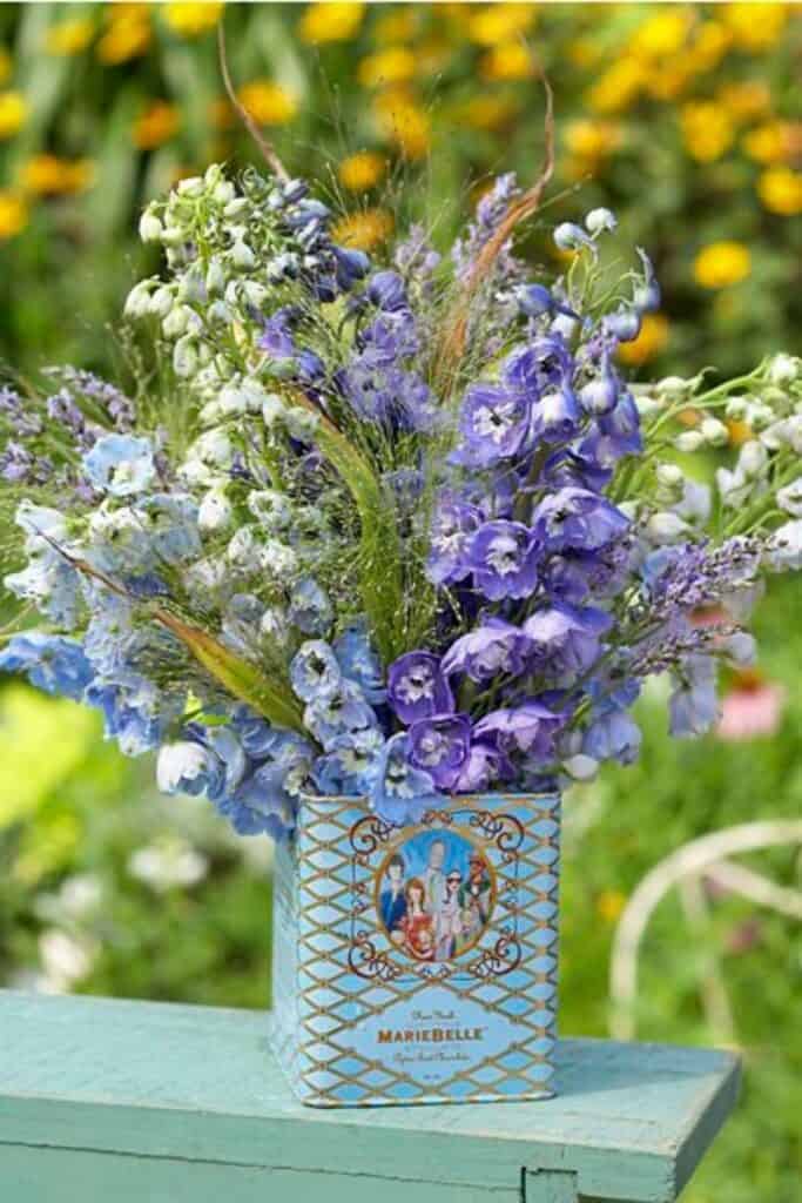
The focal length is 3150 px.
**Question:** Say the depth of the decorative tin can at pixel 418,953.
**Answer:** 144.0 cm.

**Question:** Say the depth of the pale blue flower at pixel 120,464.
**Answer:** 139.3 cm.

